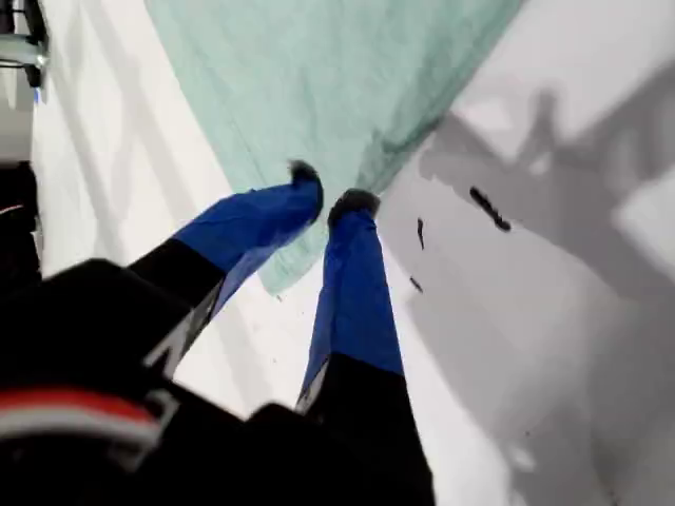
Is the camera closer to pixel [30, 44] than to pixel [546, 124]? No.
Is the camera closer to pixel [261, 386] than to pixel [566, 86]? No.
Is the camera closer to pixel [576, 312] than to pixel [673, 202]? No.
